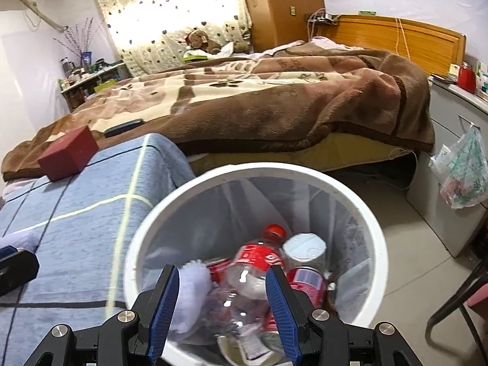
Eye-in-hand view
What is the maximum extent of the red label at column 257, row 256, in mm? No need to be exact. About 48 mm
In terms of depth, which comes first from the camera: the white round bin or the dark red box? The white round bin
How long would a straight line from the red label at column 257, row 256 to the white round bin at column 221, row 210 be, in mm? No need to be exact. About 88 mm
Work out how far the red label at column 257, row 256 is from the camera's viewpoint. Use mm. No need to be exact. About 230 mm
